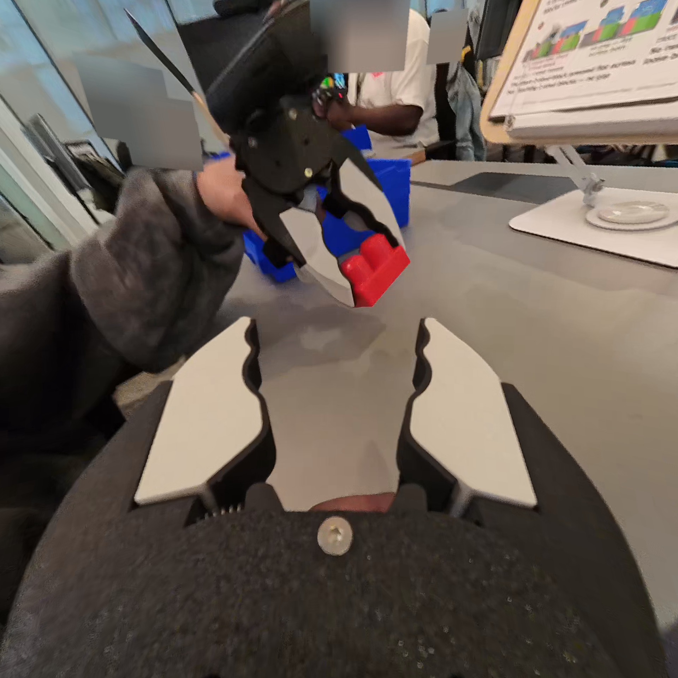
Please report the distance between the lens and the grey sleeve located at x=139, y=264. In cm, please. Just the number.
27.8
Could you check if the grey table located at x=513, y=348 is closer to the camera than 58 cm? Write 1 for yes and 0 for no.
1
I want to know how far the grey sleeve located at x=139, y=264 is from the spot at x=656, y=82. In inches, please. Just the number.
18.7
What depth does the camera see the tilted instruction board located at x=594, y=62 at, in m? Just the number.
0.269
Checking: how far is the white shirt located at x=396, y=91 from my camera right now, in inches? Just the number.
43.4
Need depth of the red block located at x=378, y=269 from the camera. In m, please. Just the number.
0.242
